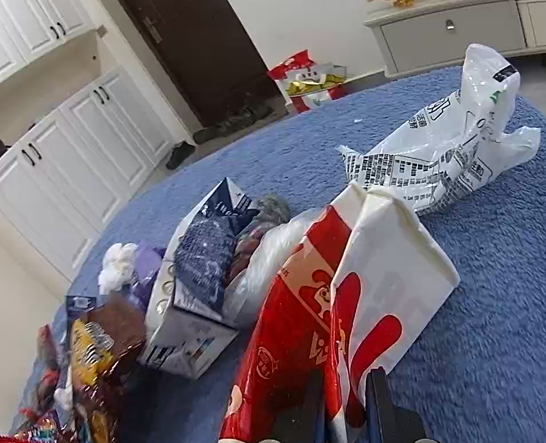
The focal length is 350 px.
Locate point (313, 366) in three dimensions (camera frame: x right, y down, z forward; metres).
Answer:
(0.012, 0.045, 0.104)

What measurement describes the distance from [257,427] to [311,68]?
5.403ft

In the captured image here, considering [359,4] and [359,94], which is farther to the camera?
[359,4]

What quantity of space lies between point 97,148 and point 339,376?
7.847 feet

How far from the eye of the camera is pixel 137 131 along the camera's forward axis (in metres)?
2.429

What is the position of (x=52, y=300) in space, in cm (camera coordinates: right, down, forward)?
(-132.3, 37.5, 175.4)

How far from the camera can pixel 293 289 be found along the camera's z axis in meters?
0.111

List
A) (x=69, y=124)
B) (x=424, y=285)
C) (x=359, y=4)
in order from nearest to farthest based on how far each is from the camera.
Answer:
(x=424, y=285)
(x=359, y=4)
(x=69, y=124)

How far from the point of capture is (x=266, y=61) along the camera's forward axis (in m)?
1.754

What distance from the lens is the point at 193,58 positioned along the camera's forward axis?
246.6 cm

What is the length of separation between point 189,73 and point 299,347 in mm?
2830

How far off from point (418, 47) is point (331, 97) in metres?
0.480

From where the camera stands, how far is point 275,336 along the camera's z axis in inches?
4.10

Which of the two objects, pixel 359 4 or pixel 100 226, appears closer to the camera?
pixel 359 4

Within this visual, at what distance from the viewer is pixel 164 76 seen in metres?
2.549

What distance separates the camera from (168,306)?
152mm

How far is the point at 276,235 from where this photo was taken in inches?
6.87
